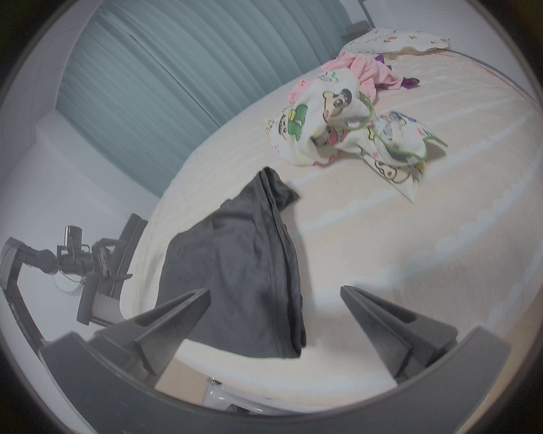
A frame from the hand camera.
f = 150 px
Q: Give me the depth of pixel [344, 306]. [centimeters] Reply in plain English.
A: Pixel [344, 306] lies at roughly 10 cm from the camera.
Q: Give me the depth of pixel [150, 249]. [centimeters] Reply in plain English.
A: Pixel [150, 249] lies at roughly 48 cm from the camera.
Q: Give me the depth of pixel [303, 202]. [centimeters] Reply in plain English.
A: Pixel [303, 202] lies at roughly 18 cm from the camera.
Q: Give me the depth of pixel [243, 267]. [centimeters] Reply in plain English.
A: Pixel [243, 267] lies at roughly 16 cm from the camera.
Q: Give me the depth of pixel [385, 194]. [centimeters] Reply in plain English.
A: Pixel [385, 194] lies at roughly 13 cm from the camera.
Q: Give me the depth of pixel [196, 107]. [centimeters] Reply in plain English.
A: Pixel [196, 107] lies at roughly 117 cm from the camera.
